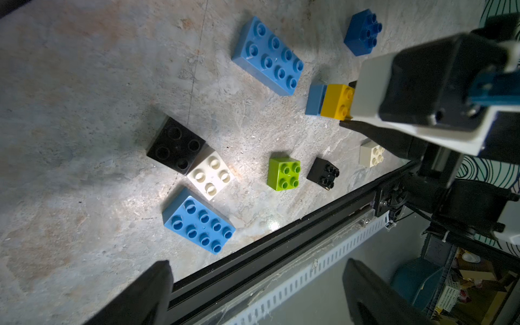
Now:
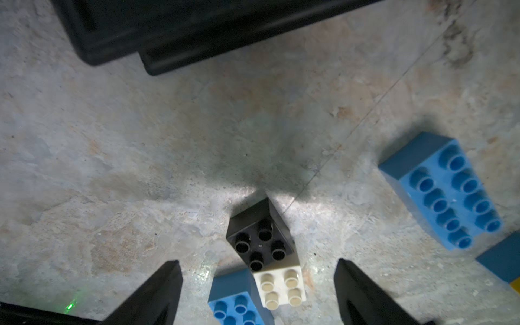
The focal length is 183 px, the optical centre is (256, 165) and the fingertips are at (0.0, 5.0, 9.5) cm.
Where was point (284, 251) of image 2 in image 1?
[197, 140]
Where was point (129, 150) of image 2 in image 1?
out of view
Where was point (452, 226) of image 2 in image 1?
[282, 75]
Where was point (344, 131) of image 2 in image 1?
[195, 38]
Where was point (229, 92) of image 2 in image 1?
[80, 28]
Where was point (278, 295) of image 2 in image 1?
[214, 183]
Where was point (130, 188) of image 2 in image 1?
[20, 167]
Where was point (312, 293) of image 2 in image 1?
[243, 180]
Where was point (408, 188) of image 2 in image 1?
[248, 58]
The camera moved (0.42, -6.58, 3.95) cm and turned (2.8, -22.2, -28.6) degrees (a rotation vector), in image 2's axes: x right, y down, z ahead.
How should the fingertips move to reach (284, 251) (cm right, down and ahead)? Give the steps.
Same point in image 1: (197, 140)
Lens distortion: small
With the camera's turn undone = (197, 140) rotated by (-2.8, 22.2, 28.6) degrees = (283, 142)
Disparity in y = 142 - 251 = -109 px
Pixels from centre = 142 - 165 = -23 px
Depth = (focal length · move down - pixels from centre · move ahead) / disparity = (183 · (-6.58) - (-23) · 3.95) / (-109) = (-1204.14 - (-90.85)) / (-109) = -1113.29 / (-109) = 10.2 cm
Right of the camera ≈ 1.6 cm
Down from the camera ≈ 4.5 cm
Offset = (right, down, depth) - fingertips = (1.6, 4.5, 10.2) - (0.0, 5.0, 9.5) = (1.6, -0.5, 0.7) cm
Between the fingers? maybe
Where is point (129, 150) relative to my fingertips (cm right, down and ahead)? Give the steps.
Same point in image 1: out of view, so can't triangulate
Estimated depth ≈ 11.3 cm
Right of the camera = (x - centre x) · depth / focal length = (129 - 256) · 11.3 / 183 = -7.8 cm
Down from the camera = (y - centre y) · depth / focal length = (150 - 165) · 11.3 / 183 = -0.9 cm
Offset = (right, down, depth) - fingertips = (-7.8, -0.9, 11.3) - (0.0, 5.0, 9.5) = (-7.8, -5.9, 1.8) cm
Between the fingers? no
